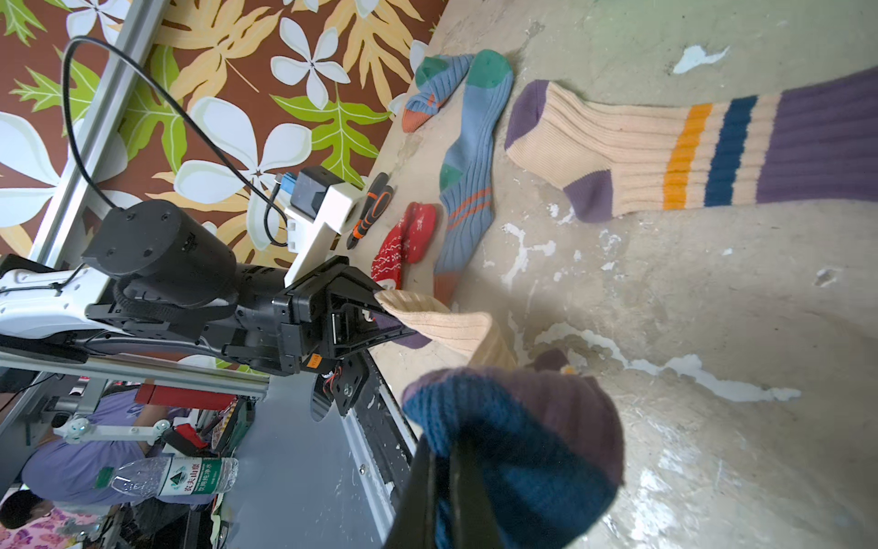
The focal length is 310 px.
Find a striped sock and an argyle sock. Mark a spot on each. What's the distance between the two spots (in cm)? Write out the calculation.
Striped sock: pixel (440, 73), depth ≈ 47.9 cm
Argyle sock: pixel (464, 176), depth ≈ 38.6 cm
Offset in the image plane ≈ 17.9 cm
Depth offset = 47.9 − 38.6 = 9.3 cm
Straight-line distance = √(offset in the image plane² + depth offset²) = √(17.9² + 9.3²) = 20.2 cm
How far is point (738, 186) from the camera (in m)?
0.178
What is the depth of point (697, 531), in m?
0.153
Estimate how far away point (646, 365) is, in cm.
18.9
